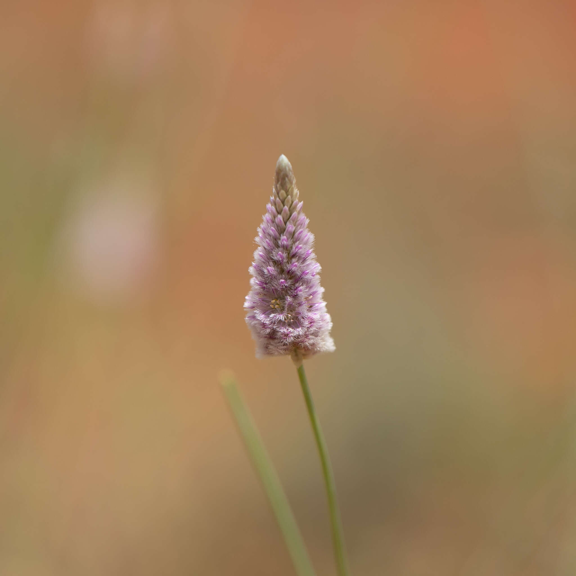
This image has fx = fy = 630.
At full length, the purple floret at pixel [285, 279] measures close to 39 millimetres.
